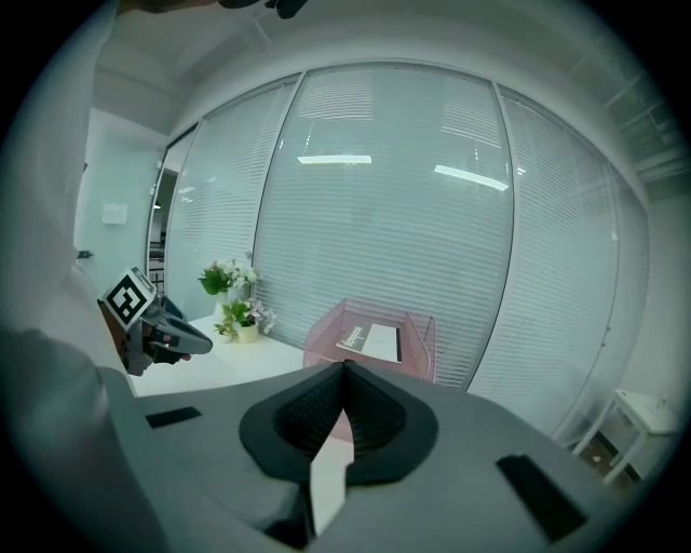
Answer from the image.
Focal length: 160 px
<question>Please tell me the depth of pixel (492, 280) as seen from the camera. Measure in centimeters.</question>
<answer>50.8 cm</answer>
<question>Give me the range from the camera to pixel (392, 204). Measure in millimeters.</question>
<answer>578 mm</answer>
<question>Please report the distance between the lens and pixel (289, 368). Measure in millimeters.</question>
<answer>529 mm</answer>
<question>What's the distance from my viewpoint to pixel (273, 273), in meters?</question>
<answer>0.703 m</answer>
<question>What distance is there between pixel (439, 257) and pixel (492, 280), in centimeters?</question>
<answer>24.4 cm</answer>
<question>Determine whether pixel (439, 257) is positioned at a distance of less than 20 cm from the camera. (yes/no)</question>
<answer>No</answer>
